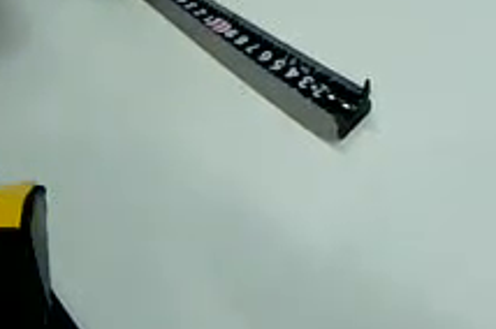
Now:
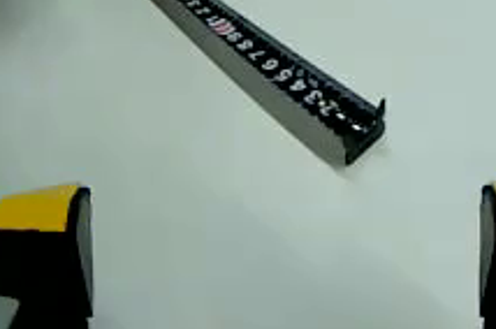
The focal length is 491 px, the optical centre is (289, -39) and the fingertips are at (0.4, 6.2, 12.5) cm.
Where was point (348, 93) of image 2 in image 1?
[336, 77]
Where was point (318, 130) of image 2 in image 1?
[312, 111]
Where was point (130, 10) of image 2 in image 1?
[129, 15]
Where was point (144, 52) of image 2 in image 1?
[147, 52]
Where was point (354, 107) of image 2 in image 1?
[342, 89]
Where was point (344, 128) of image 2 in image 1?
[334, 107]
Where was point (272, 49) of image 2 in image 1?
[266, 42]
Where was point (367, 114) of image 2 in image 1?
[354, 94]
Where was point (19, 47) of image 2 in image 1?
[23, 55]
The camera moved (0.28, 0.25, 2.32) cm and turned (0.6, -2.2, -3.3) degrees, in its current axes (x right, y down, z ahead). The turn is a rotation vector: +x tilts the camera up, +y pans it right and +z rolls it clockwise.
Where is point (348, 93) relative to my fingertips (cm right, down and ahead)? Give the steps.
Same point in image 1: (336, 77)
Lens distortion: small
Without the rotation = (336, 77) rotated by (-0.6, 2.2, 3.3) degrees = (348, 86)
Shift in y = 86 - 93 = -7 px, too small to triangulate
Depth by eye ~ 20.8 cm
Right of the camera ~ 2.6 cm
Down from the camera ~ 5.8 cm
Offset = (right, down, depth) - fingertips = (2.6, 5.8, 20.8) - (0.4, 6.2, 12.5) = (2.2, -0.4, 8.3) cm
Would the fingertips close on that exact spot? no
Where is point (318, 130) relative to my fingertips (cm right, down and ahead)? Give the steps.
Same point in image 1: (312, 111)
Lens distortion: too large to triangulate
Depth by eye ~ 19.9 cm
Right of the camera ~ 1.2 cm
Down from the camera ~ 7.2 cm
Offset = (right, down, depth) - fingertips = (1.2, 7.2, 19.9) - (0.4, 6.2, 12.5) = (0.8, 1.0, 7.4) cm
Would the fingertips close on that exact spot? no
